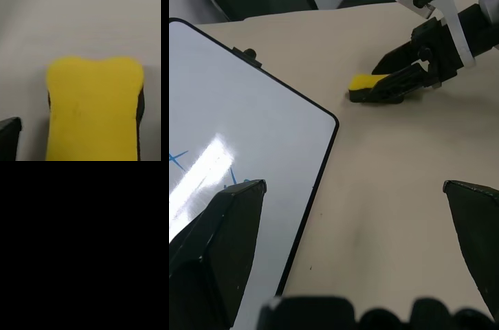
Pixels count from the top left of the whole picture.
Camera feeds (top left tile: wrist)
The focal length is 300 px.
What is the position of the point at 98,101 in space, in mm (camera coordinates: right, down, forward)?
(6, 7, 100)

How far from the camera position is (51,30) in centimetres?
12.3

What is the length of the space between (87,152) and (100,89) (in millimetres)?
21

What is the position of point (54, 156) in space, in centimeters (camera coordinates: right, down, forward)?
(-0.8, 2.4, 9.3)

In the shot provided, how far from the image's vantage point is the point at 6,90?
11.7cm

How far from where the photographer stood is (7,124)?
0.083 m

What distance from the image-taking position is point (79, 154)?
0.306 ft

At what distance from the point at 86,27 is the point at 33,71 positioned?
2.8cm

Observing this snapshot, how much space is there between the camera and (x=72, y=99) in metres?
0.100

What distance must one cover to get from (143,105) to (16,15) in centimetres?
6.2

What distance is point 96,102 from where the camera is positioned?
0.100 meters

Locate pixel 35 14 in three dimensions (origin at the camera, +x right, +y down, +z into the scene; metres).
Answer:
(-0.018, -0.026, 0.124)

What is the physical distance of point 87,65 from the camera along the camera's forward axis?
0.344ft

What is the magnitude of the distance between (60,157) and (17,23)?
0.058 m

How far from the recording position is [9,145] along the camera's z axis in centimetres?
8.2

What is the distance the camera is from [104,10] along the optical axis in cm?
12.6
